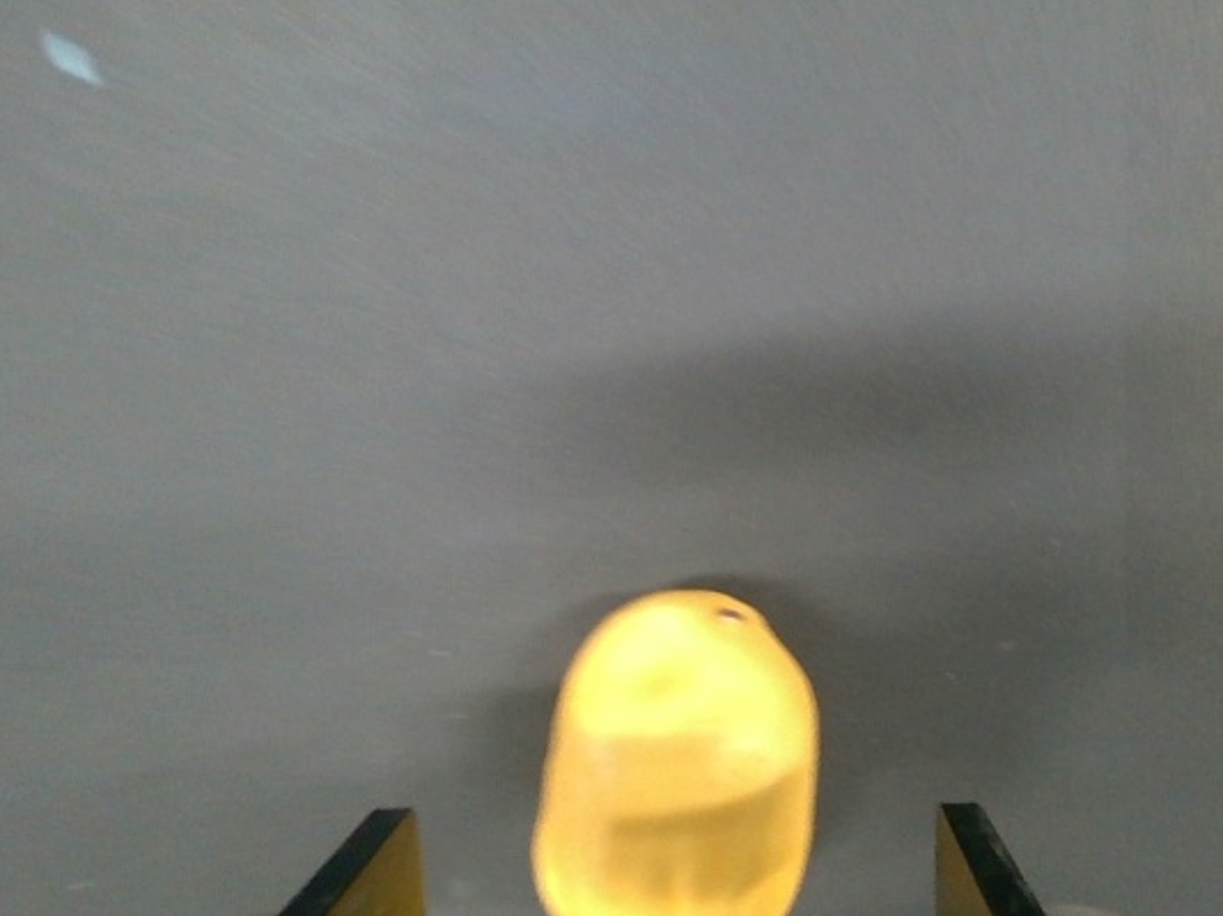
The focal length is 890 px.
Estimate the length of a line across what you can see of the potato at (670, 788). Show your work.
True size: about 6.1 cm
Edges: (542, 770), (814, 809)
Size in the image = sqrt((814 - 542)^2 + (809 - 770)^2) = 275 px
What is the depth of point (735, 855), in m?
0.185
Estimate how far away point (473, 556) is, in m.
0.207
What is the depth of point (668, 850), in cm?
18.1
